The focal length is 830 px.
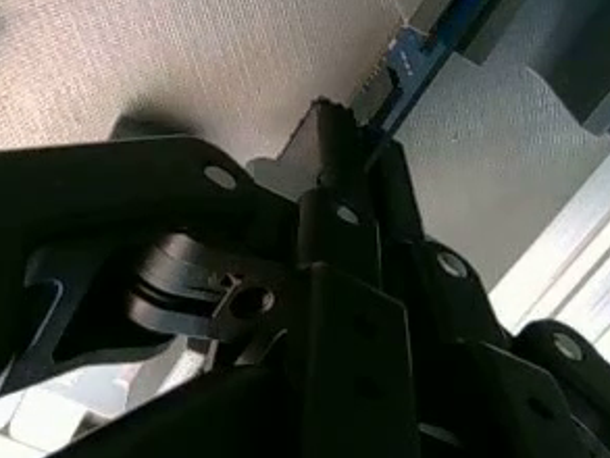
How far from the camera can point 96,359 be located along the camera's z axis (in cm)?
11.2

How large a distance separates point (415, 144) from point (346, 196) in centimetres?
4.2

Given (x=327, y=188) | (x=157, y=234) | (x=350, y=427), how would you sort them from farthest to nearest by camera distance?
(x=327, y=188), (x=157, y=234), (x=350, y=427)

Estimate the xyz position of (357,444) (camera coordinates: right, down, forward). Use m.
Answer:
(0.005, 0.020, 0.078)

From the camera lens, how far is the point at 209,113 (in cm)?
16.2

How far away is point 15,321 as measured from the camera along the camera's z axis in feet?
0.262

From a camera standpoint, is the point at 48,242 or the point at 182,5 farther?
the point at 182,5

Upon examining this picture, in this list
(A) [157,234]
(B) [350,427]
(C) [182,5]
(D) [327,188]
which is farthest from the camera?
(C) [182,5]

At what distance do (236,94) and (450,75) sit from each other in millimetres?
42

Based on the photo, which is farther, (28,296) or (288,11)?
(288,11)

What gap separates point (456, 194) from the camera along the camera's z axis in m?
0.174

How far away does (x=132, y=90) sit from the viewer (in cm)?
15.9

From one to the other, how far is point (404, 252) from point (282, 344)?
0.127 feet

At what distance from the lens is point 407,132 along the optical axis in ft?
0.545

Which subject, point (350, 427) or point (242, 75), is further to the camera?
point (242, 75)

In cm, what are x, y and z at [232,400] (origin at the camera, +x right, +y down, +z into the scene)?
(-0.8, 1.8, 8.5)

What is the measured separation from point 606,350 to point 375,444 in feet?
0.470

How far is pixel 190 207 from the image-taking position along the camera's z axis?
110 millimetres

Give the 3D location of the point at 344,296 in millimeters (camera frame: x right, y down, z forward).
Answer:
(5, 8, 99)

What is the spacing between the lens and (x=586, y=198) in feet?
0.595

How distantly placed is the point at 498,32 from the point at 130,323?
0.072 meters

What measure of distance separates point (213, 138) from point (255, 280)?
0.186ft

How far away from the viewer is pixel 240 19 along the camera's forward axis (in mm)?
152
